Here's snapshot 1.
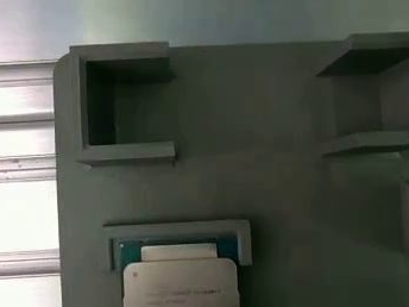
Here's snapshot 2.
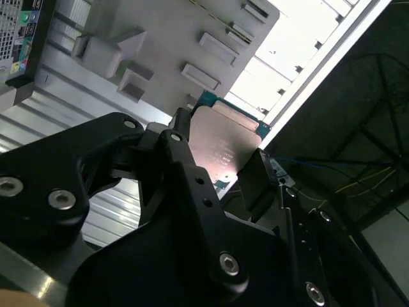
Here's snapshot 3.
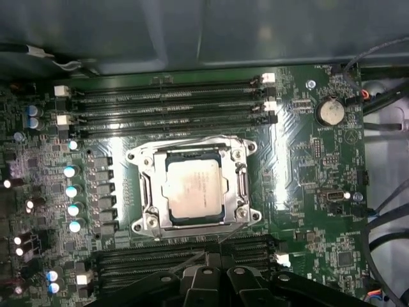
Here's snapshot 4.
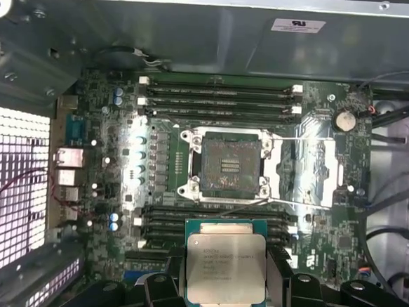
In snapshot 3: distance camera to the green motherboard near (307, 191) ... 210 millimeters
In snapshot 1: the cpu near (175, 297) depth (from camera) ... 174 millimeters
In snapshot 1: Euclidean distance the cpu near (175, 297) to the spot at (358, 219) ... 81 millimeters
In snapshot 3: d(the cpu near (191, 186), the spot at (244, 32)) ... 112 millimeters
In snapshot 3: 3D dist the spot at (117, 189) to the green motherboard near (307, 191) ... 155 millimeters
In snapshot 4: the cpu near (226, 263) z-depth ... 146 millimeters
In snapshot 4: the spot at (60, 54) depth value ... 204 millimeters
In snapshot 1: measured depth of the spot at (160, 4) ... 199 millimeters
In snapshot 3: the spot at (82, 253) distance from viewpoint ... 200 millimeters
